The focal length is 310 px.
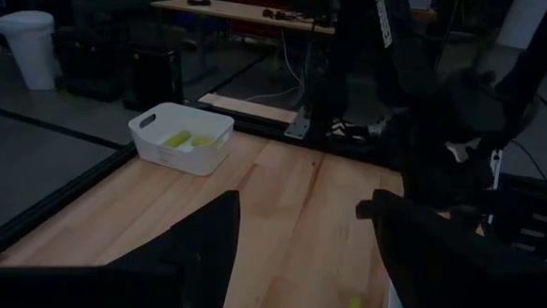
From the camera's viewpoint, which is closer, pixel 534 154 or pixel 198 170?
pixel 198 170

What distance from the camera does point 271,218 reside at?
0.557 metres

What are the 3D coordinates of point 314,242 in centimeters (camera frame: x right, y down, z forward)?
(7.1, 15.0, 51.7)

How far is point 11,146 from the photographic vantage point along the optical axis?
210.7cm

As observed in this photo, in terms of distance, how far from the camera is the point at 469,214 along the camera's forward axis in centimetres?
34.3

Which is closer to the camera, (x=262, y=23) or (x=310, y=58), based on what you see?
(x=262, y=23)

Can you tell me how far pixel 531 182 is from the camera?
67.8cm

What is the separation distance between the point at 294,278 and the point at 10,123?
2798 mm

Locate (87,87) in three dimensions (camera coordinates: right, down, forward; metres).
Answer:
(-1.682, -0.604, 2.762)

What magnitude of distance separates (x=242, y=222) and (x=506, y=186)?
59.6 centimetres

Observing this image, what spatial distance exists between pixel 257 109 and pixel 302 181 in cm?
34.8

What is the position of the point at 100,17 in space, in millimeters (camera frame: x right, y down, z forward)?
(-1815, -1432, 3196)

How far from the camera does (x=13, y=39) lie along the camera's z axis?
8.405 ft

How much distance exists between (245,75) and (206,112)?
9.650ft

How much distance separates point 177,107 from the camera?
0.720 m

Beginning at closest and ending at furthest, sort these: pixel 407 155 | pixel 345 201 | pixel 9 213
pixel 407 155 → pixel 345 201 → pixel 9 213

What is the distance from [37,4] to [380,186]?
388.2 cm

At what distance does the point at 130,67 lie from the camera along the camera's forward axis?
2.523m

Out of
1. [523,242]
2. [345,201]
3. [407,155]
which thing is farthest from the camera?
[523,242]

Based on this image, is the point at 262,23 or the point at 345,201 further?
the point at 262,23

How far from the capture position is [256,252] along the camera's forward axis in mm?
490

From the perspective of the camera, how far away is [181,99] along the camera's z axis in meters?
2.708

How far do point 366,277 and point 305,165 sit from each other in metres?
0.299
